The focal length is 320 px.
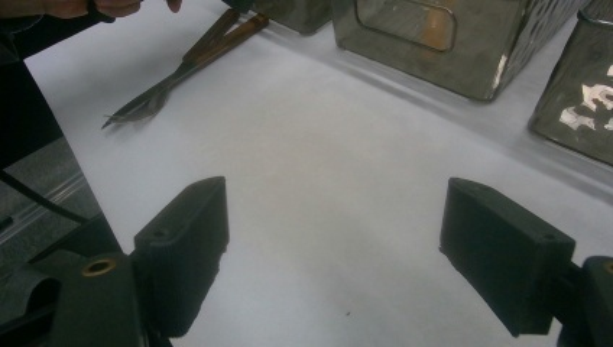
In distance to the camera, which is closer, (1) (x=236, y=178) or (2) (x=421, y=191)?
(2) (x=421, y=191)

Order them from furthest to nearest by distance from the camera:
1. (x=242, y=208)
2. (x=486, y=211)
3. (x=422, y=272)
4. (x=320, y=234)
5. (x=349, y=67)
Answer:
(x=349, y=67) → (x=242, y=208) → (x=320, y=234) → (x=422, y=272) → (x=486, y=211)

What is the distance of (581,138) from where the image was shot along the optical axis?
0.586ft

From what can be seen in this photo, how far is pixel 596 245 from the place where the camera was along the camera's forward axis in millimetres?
159

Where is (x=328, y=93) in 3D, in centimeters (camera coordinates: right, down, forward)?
(1.9, -6.8, 26.5)

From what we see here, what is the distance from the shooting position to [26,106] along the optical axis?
110.0cm

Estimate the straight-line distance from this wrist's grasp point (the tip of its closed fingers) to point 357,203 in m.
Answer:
0.091

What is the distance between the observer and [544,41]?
0.237m

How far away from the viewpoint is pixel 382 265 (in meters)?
0.174

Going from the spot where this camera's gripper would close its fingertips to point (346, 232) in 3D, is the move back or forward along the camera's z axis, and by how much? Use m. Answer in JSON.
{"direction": "forward", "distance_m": 0.077}

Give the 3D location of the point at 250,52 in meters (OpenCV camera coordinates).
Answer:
(-0.057, -0.125, 0.325)

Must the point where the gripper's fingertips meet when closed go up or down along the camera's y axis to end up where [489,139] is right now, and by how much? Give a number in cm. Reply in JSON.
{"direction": "up", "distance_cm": 2.9}

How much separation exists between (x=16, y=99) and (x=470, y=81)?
1410 mm

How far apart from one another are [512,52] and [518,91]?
0.142ft

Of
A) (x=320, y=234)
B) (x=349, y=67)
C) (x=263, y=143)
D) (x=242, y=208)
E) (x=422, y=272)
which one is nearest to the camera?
(x=422, y=272)

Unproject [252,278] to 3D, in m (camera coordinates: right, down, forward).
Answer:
(-0.031, 0.061, 0.184)

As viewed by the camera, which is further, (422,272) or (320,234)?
(320,234)

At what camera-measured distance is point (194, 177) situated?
0.784 ft

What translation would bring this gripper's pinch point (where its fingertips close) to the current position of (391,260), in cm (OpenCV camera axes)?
(3.8, 4.2, 6.2)

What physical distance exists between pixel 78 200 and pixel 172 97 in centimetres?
110.2

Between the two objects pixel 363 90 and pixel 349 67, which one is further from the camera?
pixel 349 67

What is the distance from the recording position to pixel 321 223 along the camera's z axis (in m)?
0.196

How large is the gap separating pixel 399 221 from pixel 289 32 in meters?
0.241

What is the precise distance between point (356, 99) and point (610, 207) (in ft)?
0.556

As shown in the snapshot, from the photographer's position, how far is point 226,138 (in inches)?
10.13

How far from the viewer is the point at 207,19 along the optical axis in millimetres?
385

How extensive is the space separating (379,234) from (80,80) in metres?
0.376
